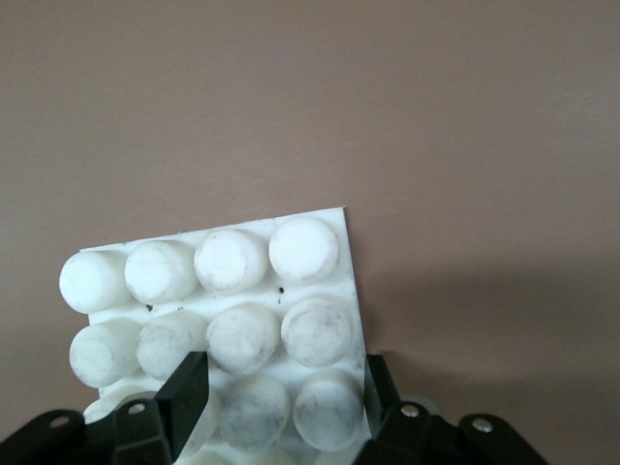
> Tell me how far into the scene point (99, 67) sits, measured from the camera.
about 19 cm
> farther from camera: point (534, 195) than point (34, 441)?
yes
> How far off is point (85, 268) from whoever took this picture?
about 16 cm
> Camera-to-point (113, 283) range?
about 16 cm
> How far into the scene is point (585, 42), counting from the camera?
about 15 cm
> Judging from the image, how far is point (585, 42) from point (113, 283)?
about 22 cm
